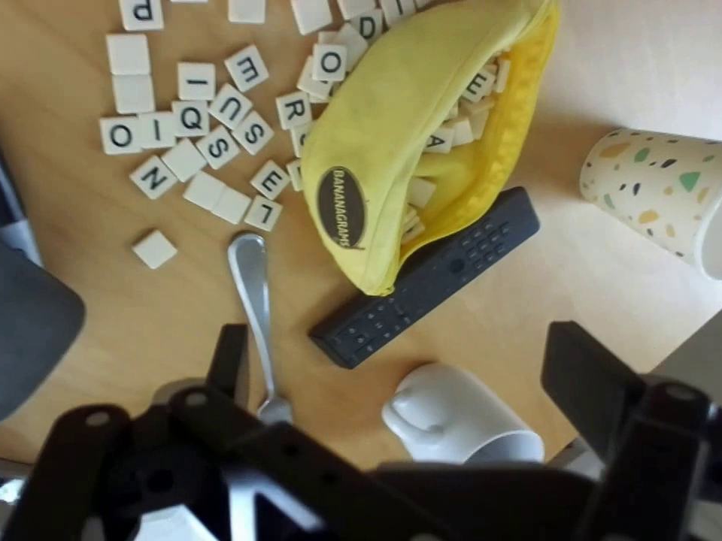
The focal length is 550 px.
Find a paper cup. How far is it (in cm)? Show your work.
Position in the image: (654, 194)
Edges: (671, 254), (687, 136)
Apparent span = sqrt((687 - 671)**2 + (254 - 136)**2) = 119 px
Actual span ~ 7.8 cm
Depth = focal length * actual span / apparent span = 550 * 7.8 / 119 = 36.1 cm
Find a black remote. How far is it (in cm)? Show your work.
Position in the image: (423, 278)
Edges: (324, 353), (530, 201)
Apparent span = sqrt((530 - 324)**2 + (353 - 201)**2) = 256 px
Actual span ~ 17.4 cm
Depth = focal length * actual span / apparent span = 550 * 17.4 / 256 = 37.4 cm
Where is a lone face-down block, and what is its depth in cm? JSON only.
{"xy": [155, 249], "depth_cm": 32.4}
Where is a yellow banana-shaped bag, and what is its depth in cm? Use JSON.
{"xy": [371, 142], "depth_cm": 30.7}
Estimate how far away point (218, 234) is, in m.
0.336
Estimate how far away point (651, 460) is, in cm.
8.8
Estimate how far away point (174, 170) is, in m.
0.305
